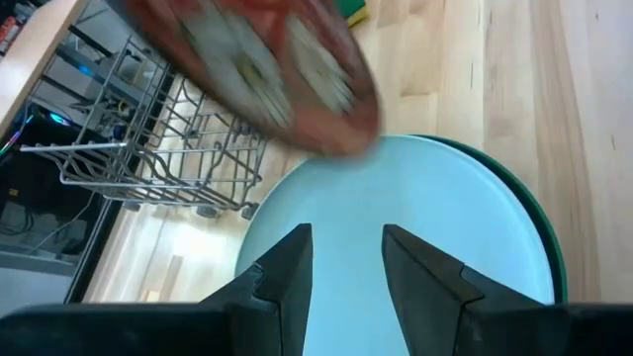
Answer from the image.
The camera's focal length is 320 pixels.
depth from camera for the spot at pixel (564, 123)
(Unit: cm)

The z-distance from the camera to the spot at pixel (564, 123) is 28.8 centimetres.

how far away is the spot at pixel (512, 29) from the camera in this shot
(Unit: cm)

The image puts the spot at pixel (512, 29) at a depth of 34.8 centimetres.

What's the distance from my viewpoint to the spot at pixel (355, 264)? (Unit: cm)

As far as I can tell, the spot at pixel (355, 264) is 30.3 centimetres from the camera.

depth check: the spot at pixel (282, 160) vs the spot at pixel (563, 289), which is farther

Checking the spot at pixel (282, 160) against the spot at pixel (563, 289), the farther from the camera turns out to be the spot at pixel (282, 160).

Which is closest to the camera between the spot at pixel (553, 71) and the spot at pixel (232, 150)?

From the camera's viewpoint, the closer of the spot at pixel (553, 71) and the spot at pixel (232, 150) is the spot at pixel (553, 71).

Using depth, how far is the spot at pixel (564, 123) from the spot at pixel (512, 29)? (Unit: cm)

The Euclidean distance from the spot at pixel (564, 123) to the spot at pixel (512, 29) measures 13.0 centimetres.

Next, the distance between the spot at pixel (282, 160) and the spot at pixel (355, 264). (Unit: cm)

Going straight from the spot at pixel (282, 160) to the spot at pixel (355, 264) covers 18.7 centimetres.

